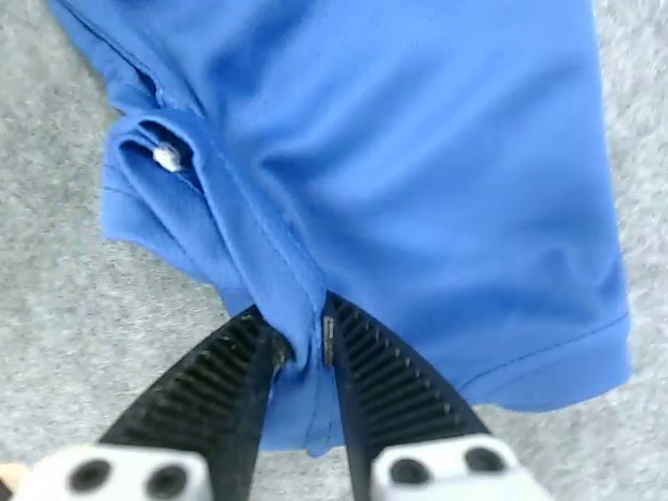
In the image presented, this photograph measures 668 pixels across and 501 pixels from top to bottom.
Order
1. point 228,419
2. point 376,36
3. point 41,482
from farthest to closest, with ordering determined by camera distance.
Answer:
point 376,36
point 228,419
point 41,482

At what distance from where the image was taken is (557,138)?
151 mm

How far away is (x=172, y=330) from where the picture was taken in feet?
0.60

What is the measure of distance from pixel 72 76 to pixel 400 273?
12.5 centimetres

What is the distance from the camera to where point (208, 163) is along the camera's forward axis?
128 mm

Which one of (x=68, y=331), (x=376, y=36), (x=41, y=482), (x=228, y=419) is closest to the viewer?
(x=41, y=482)

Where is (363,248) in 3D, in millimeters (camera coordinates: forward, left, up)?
(162, -12, -2)

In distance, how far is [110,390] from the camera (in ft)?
0.63

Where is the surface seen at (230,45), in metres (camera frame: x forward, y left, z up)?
(0.140, 0.029, 0.058)

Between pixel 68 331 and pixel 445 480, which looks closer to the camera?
pixel 445 480

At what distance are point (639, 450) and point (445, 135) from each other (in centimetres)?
18.6

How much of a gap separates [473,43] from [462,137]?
28 mm

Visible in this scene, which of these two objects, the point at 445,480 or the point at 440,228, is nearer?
the point at 445,480

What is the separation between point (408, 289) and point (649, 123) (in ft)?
0.35

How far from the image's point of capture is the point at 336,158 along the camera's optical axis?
0.15m

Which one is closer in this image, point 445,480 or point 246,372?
point 445,480

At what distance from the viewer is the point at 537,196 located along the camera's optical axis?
158 mm

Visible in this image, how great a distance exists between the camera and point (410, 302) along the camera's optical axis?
168 millimetres

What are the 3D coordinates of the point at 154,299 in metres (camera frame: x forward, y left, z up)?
(0.180, 0.065, -0.021)

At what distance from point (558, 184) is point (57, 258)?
17.5 cm

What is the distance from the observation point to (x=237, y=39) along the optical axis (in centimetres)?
13.9

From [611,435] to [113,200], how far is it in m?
0.23

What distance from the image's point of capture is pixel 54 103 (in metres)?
0.15
